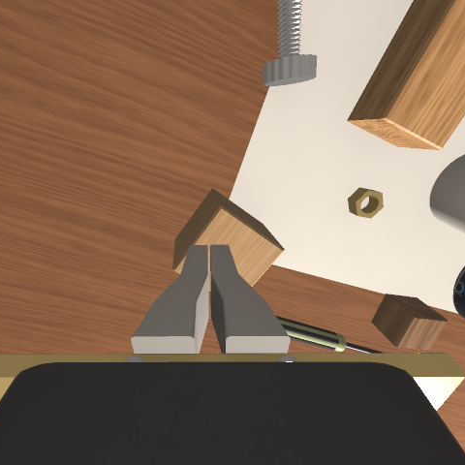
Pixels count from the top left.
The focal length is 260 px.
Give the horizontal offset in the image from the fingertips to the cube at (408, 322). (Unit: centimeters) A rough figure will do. right 13
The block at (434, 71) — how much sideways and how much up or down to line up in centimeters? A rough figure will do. right 10, up 7
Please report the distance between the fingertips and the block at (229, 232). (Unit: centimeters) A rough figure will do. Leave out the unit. 2
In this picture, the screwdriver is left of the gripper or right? right
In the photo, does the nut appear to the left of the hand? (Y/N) N
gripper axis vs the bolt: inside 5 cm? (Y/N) N
